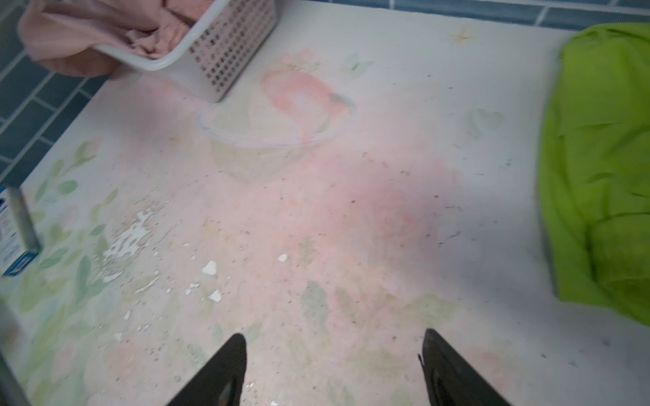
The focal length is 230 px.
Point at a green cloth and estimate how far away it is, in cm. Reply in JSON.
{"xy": [594, 155], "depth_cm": 21.6}
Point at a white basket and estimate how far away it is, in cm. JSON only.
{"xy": [208, 58], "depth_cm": 32.5}
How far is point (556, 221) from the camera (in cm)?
22.0
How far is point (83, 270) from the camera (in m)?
0.340
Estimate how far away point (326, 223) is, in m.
0.280
